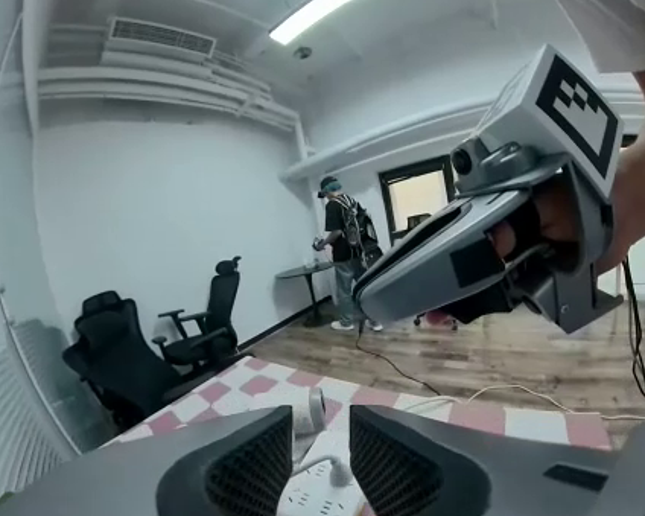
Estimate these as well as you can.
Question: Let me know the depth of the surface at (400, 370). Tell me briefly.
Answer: From the viewpoint of this photo, the surface at (400, 370) is 5 ft away.

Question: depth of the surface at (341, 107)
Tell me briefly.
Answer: The distance between the lens and the surface at (341, 107) is 9 ft.

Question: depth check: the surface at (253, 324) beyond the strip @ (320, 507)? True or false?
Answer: True.

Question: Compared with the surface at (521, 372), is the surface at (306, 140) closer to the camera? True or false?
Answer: False.

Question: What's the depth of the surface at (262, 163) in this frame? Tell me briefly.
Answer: From the viewpoint of this photo, the surface at (262, 163) is 9 ft away.

